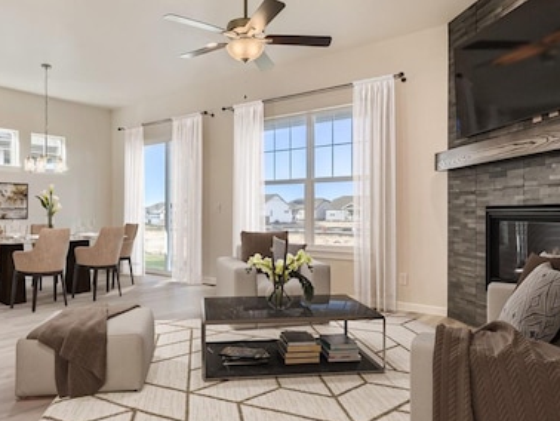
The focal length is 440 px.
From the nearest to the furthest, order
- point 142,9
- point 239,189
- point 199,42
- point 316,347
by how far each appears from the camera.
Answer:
point 316,347, point 142,9, point 199,42, point 239,189

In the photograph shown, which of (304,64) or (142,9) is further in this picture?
(304,64)

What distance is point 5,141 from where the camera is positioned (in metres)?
6.54

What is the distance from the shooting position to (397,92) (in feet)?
16.0

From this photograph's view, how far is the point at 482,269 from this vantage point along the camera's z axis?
4.09 m

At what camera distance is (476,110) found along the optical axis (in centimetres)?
403

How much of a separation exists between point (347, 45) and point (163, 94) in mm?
3278

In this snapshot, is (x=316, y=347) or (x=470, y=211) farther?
(x=470, y=211)

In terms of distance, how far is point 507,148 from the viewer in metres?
3.60

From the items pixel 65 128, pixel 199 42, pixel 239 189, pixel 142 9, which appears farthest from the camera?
pixel 65 128

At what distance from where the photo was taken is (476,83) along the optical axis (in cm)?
402

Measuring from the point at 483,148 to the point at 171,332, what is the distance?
3144 millimetres

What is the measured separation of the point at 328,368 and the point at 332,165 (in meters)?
2.98

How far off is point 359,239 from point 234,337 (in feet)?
6.47

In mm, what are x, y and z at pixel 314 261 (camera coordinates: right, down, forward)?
(372, 562, 4931)

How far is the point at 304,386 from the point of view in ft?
9.17

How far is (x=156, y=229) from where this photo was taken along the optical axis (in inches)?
291

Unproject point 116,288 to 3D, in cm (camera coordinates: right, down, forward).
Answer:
(-235, 111, 618)

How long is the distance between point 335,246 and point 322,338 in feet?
7.24

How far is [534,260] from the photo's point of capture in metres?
2.67

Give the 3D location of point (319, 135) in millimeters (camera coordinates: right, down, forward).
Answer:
(481, -949, 5584)

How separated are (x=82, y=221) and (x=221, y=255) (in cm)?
283

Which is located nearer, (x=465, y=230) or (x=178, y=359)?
(x=178, y=359)
